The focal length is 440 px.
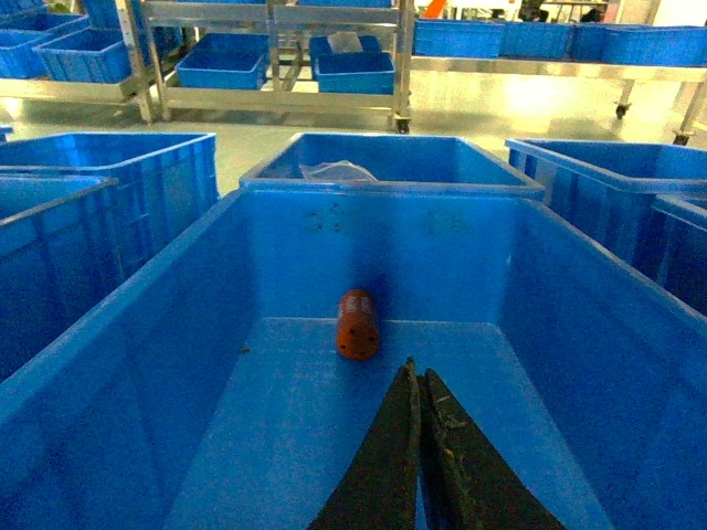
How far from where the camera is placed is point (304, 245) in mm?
493

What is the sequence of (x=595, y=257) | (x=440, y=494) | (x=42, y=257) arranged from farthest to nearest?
(x=42, y=257), (x=595, y=257), (x=440, y=494)

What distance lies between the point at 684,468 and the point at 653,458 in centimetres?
2.4

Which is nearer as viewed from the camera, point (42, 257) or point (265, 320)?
point (42, 257)

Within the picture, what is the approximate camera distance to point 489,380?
0.44 m

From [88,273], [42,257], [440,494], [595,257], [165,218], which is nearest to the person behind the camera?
[440,494]

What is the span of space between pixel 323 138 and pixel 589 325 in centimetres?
70.1

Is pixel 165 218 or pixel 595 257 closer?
pixel 595 257

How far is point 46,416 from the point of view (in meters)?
0.18

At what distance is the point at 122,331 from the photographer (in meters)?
0.23

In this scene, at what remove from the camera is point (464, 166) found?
0.85 metres

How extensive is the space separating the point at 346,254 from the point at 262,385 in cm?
16.8

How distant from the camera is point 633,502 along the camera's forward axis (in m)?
0.27

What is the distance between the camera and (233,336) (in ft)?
1.44

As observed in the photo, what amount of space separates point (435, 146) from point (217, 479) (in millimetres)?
764

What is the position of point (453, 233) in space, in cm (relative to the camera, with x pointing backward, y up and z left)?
(-49.0, 4.6, -10.1)

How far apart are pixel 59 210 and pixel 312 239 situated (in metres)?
0.24

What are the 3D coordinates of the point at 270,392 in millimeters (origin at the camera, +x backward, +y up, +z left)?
(-418, -111, 87)

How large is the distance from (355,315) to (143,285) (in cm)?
23.5

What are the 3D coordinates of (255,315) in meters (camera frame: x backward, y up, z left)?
(-0.516, -0.047, 0.123)

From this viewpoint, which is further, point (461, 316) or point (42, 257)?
point (461, 316)

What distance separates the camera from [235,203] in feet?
1.45

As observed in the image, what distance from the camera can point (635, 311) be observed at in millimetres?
279
